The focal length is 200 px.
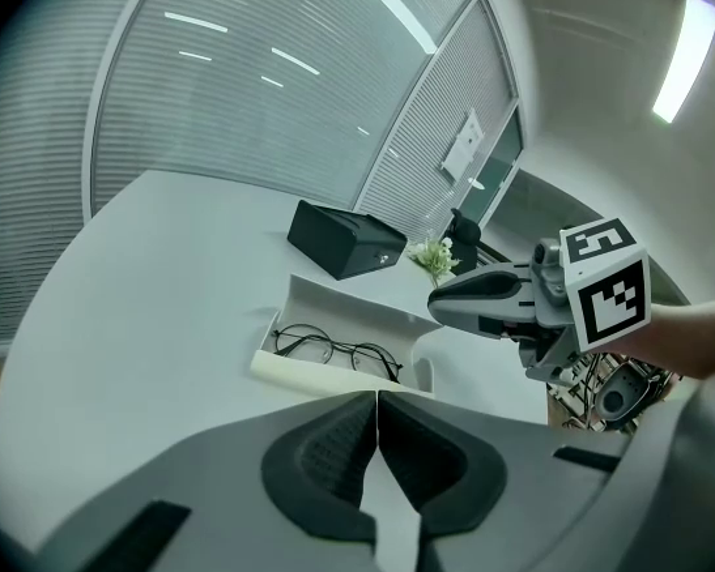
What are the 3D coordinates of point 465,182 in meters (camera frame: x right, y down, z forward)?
(0.945, -0.948, 1.509)

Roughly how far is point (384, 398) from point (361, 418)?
16mm

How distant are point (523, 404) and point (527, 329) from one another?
0.21 metres

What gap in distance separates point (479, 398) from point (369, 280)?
0.27 m

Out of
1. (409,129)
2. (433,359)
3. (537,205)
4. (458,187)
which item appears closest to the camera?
(433,359)

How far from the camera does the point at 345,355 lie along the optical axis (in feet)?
0.63

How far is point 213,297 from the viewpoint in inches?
7.41

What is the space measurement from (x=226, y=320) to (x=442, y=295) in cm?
22.1

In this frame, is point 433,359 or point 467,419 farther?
point 433,359

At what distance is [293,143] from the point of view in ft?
2.20

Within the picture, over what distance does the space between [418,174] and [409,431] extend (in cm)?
138.6

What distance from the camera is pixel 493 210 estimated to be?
2.21 m

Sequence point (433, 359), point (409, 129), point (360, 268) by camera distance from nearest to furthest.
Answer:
1. point (433, 359)
2. point (360, 268)
3. point (409, 129)

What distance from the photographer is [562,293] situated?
108 mm

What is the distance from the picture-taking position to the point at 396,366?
0.668 feet

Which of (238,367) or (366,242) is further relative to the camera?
(366,242)

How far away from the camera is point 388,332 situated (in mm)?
222

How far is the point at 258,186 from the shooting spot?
68.7 centimetres

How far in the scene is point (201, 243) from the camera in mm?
252

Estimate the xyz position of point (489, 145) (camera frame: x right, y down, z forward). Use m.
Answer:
(1.154, -1.305, 1.360)

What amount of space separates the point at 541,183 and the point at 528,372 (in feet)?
10.79

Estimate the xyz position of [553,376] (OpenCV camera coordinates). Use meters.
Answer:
(0.203, 0.094, 0.137)

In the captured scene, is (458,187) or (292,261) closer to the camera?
(292,261)
